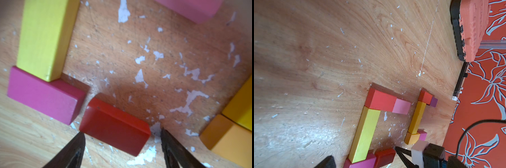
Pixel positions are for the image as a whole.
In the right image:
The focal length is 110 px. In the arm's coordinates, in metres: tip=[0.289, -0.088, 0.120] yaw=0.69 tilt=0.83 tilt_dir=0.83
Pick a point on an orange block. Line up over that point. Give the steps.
Orange block: at (411, 138)
Going straight down, the gripper lands at: (336, 116)
Error right in the image ≈ 0.186 m
Error up in the image ≈ -0.143 m
Image right, in the arm's axes = (cos(yaw), sin(yaw)) = (cos(0.69), sin(0.69)) = (0.771, 0.637)
Image up, in the arm's axes = (-sin(yaw), cos(yaw)) = (-0.637, 0.771)
Move = error right * image right + error up * image up = 0.186 * (0.771, 0.637) + (-0.143) * (-0.637, 0.771) = (0.234, 0.008) m
Target = tip + move = (0.289, -0.088) + (0.234, 0.008) = (0.523, -0.080) m
Distance to move = sqrt(0.234^2 + 0.008^2) = 0.234 m
Lined up before moving (within 0.02 m)? 0.234 >= 0.02, so no
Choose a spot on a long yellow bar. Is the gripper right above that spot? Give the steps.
Long yellow bar: at (365, 133)
Going straight down, the gripper lands at: (336, 116)
Error right in the image ≈ 0.036 m
Error up in the image ≈ -0.043 m
Image right, in the arm's axes = (cos(yaw), sin(yaw)) = (cos(0.69), sin(0.69)) = (0.771, 0.637)
Image up, in the arm's axes = (-sin(yaw), cos(yaw)) = (-0.637, 0.771)
Move = error right * image right + error up * image up = 0.036 * (0.771, 0.637) + (-0.043) * (-0.637, 0.771) = (0.055, -0.010) m
Target = tip + move = (0.289, -0.088) + (0.055, -0.010) = (0.344, -0.098) m
Distance to move = sqrt(0.055^2 + (-0.010)^2) = 0.056 m
Lined up (within 0.02 m)? 0.056 >= 0.02, so no
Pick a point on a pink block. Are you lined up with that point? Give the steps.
Pink block: at (402, 107)
Going straight down, the gripper lands at: (336, 116)
Error right in the image ≈ 0.132 m
Error up in the image ≈ -0.030 m, ignoring height (the point only appears above the landing spot because of the viewpoint)
Image right, in the arm's axes = (cos(yaw), sin(yaw)) = (cos(0.69), sin(0.69)) = (0.771, 0.637)
Image up, in the arm's axes = (-sin(yaw), cos(yaw)) = (-0.637, 0.771)
Move = error right * image right + error up * image up = 0.132 * (0.771, 0.637) + (-0.030) * (-0.637, 0.771) = (0.121, 0.061) m
Target = tip + move = (0.289, -0.088) + (0.121, 0.061) = (0.410, -0.027) m
Distance to move = sqrt(0.121^2 + 0.061^2) = 0.136 m
Lined up (within 0.02 m)? 0.136 >= 0.02, so no
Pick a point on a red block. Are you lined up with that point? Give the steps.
Red block: at (424, 96)
Going straight down, the gripper lands at: (336, 116)
Error right in the image ≈ 0.235 m
Error up in the image ≈ -0.036 m, ignoring height (the point only appears above the landing spot because of the viewpoint)
Image right, in the arm's axes = (cos(yaw), sin(yaw)) = (cos(0.69), sin(0.69)) = (0.771, 0.637)
Image up, in the arm's axes = (-sin(yaw), cos(yaw)) = (-0.637, 0.771)
Move = error right * image right + error up * image up = 0.235 * (0.771, 0.637) + (-0.036) * (-0.637, 0.771) = (0.204, 0.122) m
Target = tip + move = (0.289, -0.088) + (0.204, 0.122) = (0.493, 0.034) m
Distance to move = sqrt(0.204^2 + 0.122^2) = 0.238 m
Lined up (within 0.02 m)? 0.238 >= 0.02, so no
